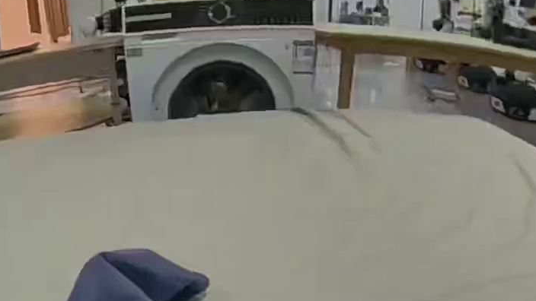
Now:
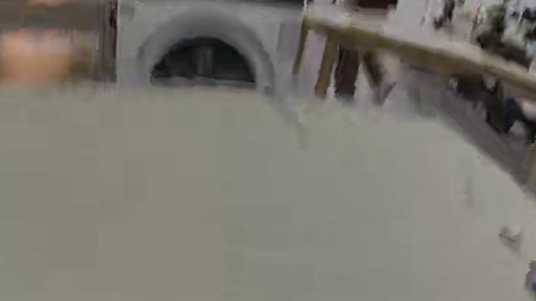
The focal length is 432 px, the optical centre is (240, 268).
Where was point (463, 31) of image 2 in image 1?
[464, 27]
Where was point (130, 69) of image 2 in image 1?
[146, 108]
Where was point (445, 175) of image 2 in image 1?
[497, 168]
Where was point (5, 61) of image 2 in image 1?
[17, 118]
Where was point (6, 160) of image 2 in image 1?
[30, 213]
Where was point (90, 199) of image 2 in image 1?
[129, 243]
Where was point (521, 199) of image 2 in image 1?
out of view
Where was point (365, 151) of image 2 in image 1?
[410, 155]
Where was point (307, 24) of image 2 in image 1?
[319, 39]
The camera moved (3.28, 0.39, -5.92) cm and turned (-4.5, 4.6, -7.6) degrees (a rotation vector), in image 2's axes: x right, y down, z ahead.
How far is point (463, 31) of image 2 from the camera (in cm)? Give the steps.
Match in image 1: (464, 27)
Lens distortion: too large to triangulate
Depth by eye ≈ 521.0 cm
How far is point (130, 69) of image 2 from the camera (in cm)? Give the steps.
Match in image 1: (146, 108)
Lens distortion: too large to triangulate
Depth by eye ≈ 129.2 cm
